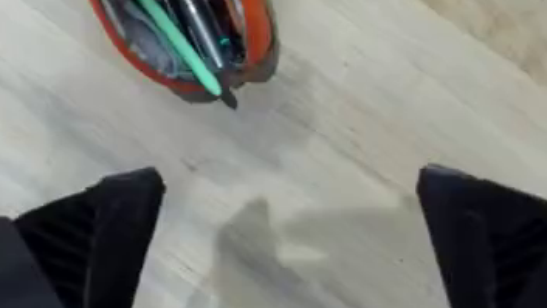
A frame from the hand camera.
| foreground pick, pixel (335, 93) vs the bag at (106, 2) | The bag at (106, 2) |
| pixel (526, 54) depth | 43.5 centimetres |
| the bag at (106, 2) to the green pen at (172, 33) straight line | 5.2 centimetres |
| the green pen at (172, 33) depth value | 39.7 centimetres |
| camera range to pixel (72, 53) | 44.7 centimetres |
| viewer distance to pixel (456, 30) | 43.8 centimetres |
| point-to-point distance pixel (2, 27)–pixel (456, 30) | 35.7 centimetres |
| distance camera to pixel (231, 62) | 39.6 centimetres |
